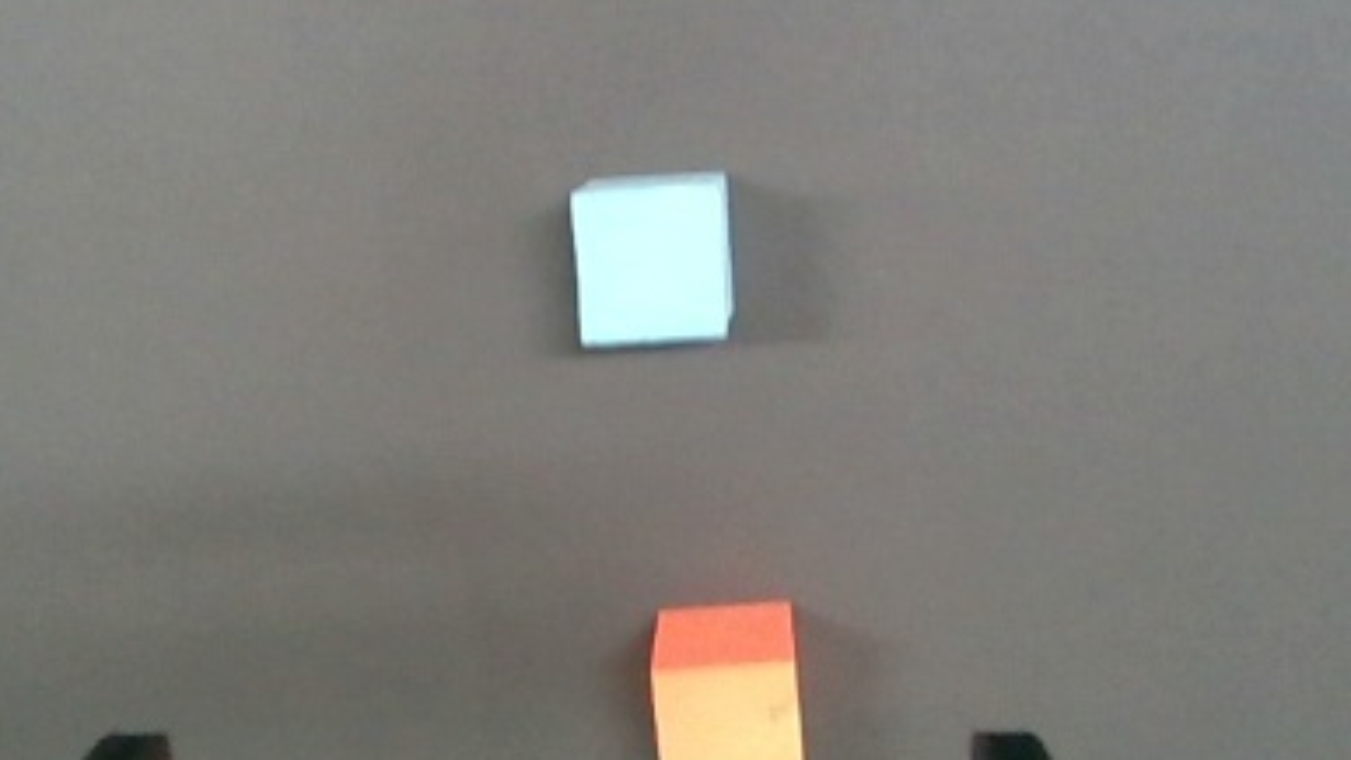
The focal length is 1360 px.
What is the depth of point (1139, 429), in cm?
59.0
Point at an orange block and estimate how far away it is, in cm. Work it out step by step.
Pixel: (722, 663)
Opposite edges: (657, 712), (796, 701)
Apparent span = √((796 − 657)² + (712 − 701)²) = 139 px
True span ≈ 5.9 cm
Distance from the camera = focal length × true span ÷ apparent span = 1360 × 5.9 ÷ 139 = 57.7 cm
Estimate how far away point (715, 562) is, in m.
0.62
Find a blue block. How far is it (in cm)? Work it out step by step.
Pixel: (652, 260)
Opposite edges: (647, 176), (658, 343)
Apparent span = √((658 − 647)² + (343 − 176)²) = 167 px
True span ≈ 6.5 cm
Distance from the camera = focal length × true span ÷ apparent span = 1360 × 6.5 ÷ 167 = 52.9 cm
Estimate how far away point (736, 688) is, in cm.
56.5
